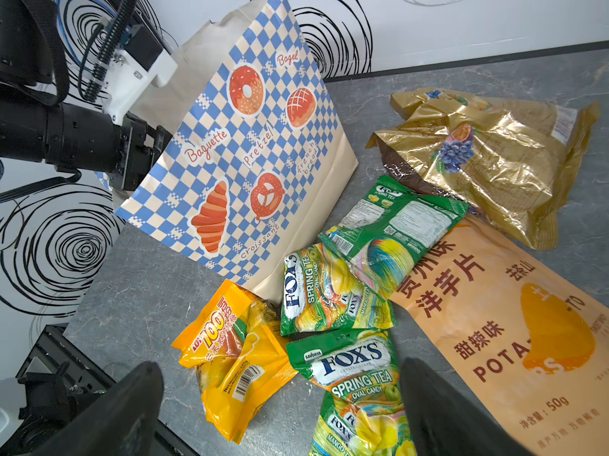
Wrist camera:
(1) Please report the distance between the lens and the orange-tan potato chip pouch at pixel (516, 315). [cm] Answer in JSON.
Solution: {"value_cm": 28.7}
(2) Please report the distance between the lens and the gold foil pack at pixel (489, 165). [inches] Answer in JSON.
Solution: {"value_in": 13.8}
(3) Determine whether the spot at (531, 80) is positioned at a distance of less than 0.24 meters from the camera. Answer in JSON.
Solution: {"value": false}
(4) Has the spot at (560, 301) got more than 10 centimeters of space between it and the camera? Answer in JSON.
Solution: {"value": true}
